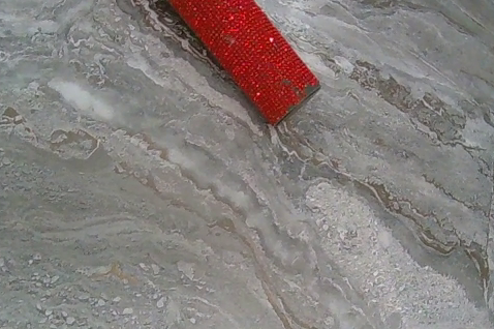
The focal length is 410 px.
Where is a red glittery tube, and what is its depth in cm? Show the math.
Pixel: (234, 28)
Edge pixels: (211, 53), (262, 11)
Apparent span = sqrt((262 - 211)^2 + (53 - 11)^2) = 66 px
Real span ≈ 3.8 cm
Depth = focal length * real span / apparent span = 410 * 3.8 / 66 = 23.6 cm
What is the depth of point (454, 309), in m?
0.286
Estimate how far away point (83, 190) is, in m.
0.197
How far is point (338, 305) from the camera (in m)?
0.244
